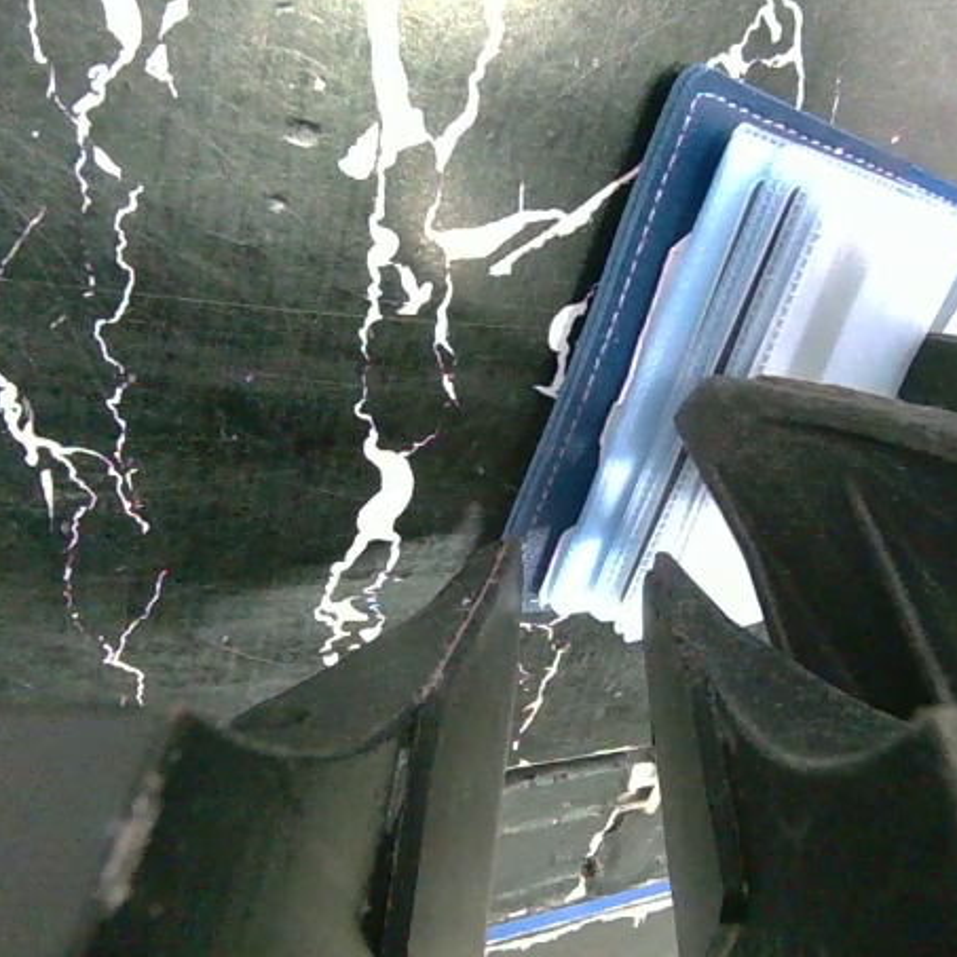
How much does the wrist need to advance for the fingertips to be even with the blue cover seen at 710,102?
The blue cover seen at 710,102 is 0.047 metres ahead.
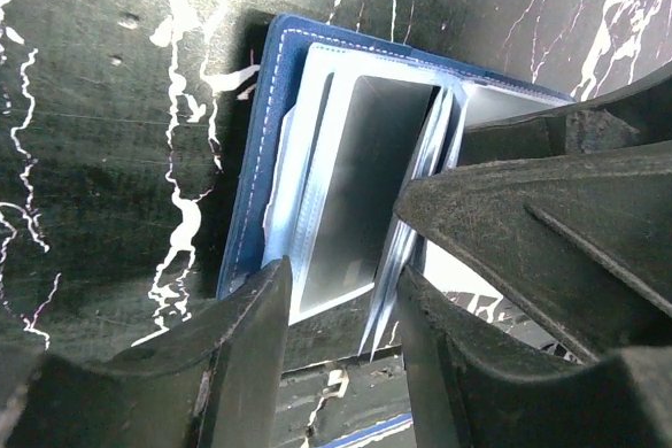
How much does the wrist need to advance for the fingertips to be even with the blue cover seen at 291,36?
The blue cover seen at 291,36 is 0.040 metres ahead.
